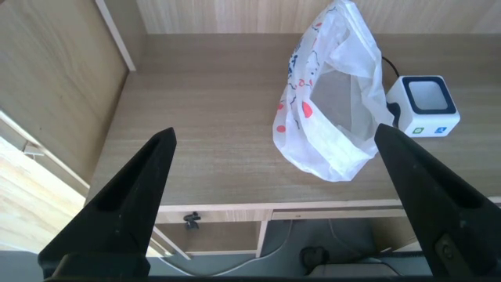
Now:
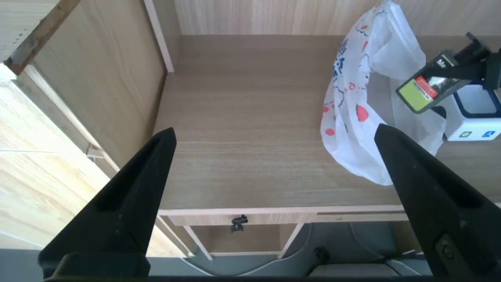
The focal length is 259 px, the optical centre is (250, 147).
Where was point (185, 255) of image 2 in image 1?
[162, 255]
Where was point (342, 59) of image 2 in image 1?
[295, 56]
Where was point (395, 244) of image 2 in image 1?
[373, 242]
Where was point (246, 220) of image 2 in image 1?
[198, 217]
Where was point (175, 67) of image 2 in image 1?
[137, 66]
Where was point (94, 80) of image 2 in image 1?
[30, 77]
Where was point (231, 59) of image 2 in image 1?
[194, 58]
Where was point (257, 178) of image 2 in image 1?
[208, 175]
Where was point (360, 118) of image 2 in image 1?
[306, 115]
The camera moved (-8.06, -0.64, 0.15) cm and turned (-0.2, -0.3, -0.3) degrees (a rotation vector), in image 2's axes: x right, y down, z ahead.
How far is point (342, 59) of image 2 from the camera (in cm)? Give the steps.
Same point in image 1: (295, 56)
Lens distortion: small
Corrected for the turn = (295, 56) rotated by (0.2, 0.3, 0.3) degrees = (297, 55)
Shift in x = 297 - 342 = -45 px
Pixels from centre = 297 - 250 = 47 px
Depth = (focal length × move right - pixels from centre × move ahead) / shift = (259 × (-8.06) - 47 × 0.15) / (-45) = (-2087.54 - 7.05) / (-45) = -2094.59 / (-45) = 46.5 cm
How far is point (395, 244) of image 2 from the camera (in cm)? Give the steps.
Same point in image 1: (373, 242)
Lens distortion: small
Corrected for the turn = (373, 242) rotated by (0.2, 0.3, 0.3) degrees = (374, 242)
Shift in x = 374 - 395 = -21 px
Pixels from centre = 374 - 250 = 124 px
Depth = (focal length × move right - pixels from centre × move ahead) / shift = (259 × (-8.06) - 124 × 0.15) / (-21) = (-2087.54 - 18.6) / (-21) = -2106.14 / (-21) = 100.3 cm
